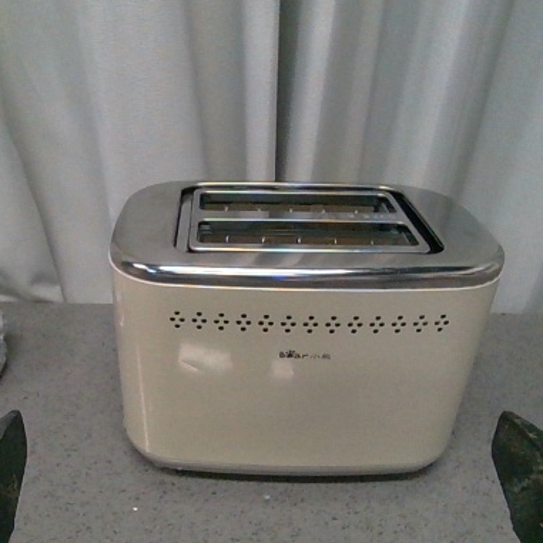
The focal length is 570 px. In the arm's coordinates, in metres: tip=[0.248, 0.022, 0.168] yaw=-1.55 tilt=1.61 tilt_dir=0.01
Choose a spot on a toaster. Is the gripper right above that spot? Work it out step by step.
Toaster: pixel (301, 364)
Where the gripper would land: below the picture
Error right in the picture ≈ 0.053 m
Error up in the picture ≈ 0.223 m
Picture right, in the arm's axes = (cos(yaw), sin(yaw)) = (cos(-1.55), sin(-1.55)) = (0.021, -1.000)
Picture up, in the arm's axes = (-sin(yaw), cos(yaw)) = (1.000, 0.021)
Move = error right × picture right + error up × picture up = 0.053 × (0.021, -1.000) + 0.223 × (1.000, 0.021) = (0.224, -0.048) m
New position = tip + move = (0.248, 0.022) + (0.224, -0.048) = (0.472, -0.026) m
Distance to move = √(0.224² + (-0.048)²) = 0.229 m
Lined up (within 0.02 m)? 0.229 ≥ 0.02, so no
